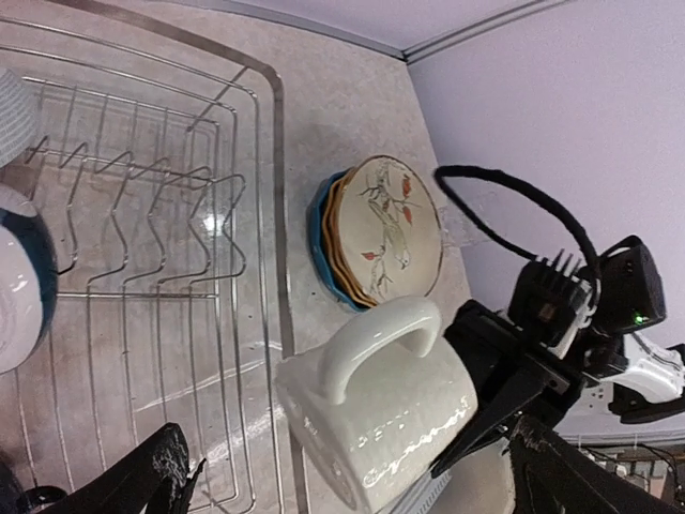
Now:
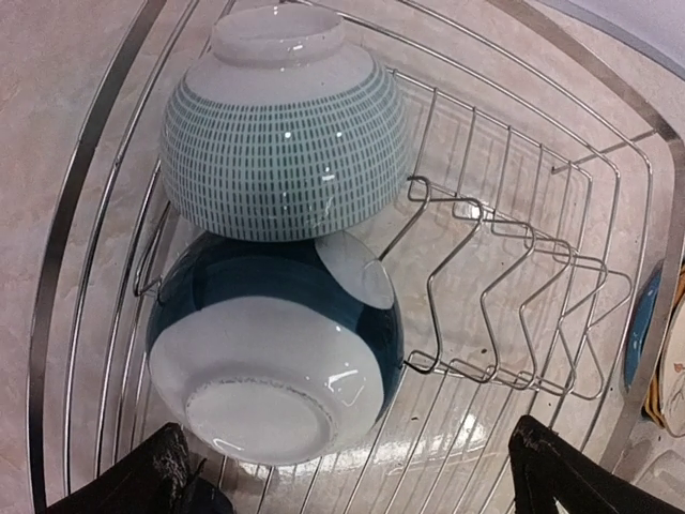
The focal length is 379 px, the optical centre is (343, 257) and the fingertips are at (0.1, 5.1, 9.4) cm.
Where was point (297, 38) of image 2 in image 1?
out of view
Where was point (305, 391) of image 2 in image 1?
out of view
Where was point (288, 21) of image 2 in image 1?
out of view
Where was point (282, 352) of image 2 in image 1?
out of view
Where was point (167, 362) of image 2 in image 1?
out of view
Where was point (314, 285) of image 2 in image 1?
out of view
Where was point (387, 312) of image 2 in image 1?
[29, 220]
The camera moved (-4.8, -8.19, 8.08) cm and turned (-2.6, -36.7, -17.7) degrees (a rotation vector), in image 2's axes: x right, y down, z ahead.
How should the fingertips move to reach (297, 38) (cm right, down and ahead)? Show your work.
Same point in image 1: out of view, so can't triangulate
Estimated depth: about 10.3 cm
Right of the camera: about -1.4 cm
Down from the camera: about -6.8 cm
From the fingertips = (right, down, depth) - fingertips = (-1.4, -6.8, 10.3) - (0.1, 5.1, 9.4) = (-1.5, -11.9, 0.9) cm
Between the fingers? no
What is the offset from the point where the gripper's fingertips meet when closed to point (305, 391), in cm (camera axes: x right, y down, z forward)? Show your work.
Same point in image 1: out of view, so can't triangulate
Estimated depth: about 11.7 cm
Right of the camera: about -1.2 cm
Down from the camera: about 4.3 cm
From the fingertips = (right, down, depth) - fingertips = (-1.2, 4.3, 11.7) - (0.1, 5.1, 9.4) = (-1.3, -0.8, 2.3) cm
Between the fingers? no
